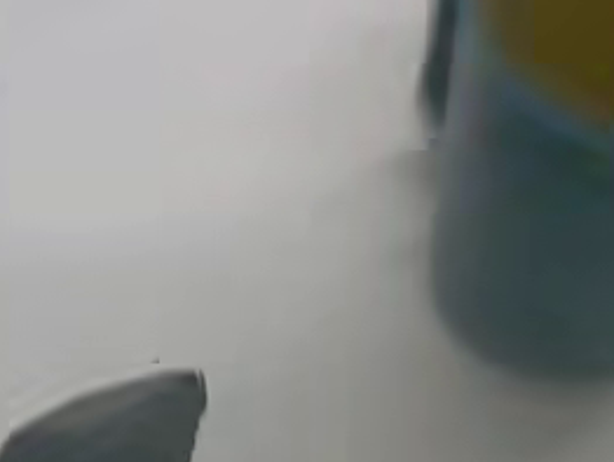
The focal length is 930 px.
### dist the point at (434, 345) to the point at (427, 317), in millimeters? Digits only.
8

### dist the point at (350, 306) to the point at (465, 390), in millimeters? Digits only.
34

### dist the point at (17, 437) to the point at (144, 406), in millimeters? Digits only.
11

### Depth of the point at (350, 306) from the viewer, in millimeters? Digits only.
218

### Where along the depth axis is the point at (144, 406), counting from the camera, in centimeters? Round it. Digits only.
9

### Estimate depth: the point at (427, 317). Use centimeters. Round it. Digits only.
22

